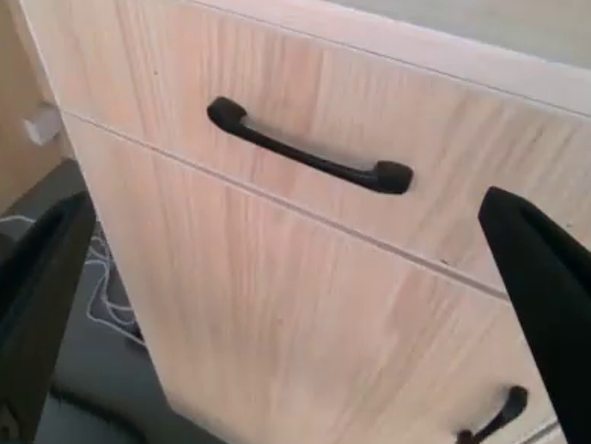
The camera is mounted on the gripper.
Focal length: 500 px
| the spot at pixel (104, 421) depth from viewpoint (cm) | 96.8 |
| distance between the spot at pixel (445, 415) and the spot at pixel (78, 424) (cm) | 85.0 |
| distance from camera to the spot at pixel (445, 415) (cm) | 37.8 |
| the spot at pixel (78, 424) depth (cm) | 96.6 |
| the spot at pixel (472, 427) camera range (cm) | 37.3 |
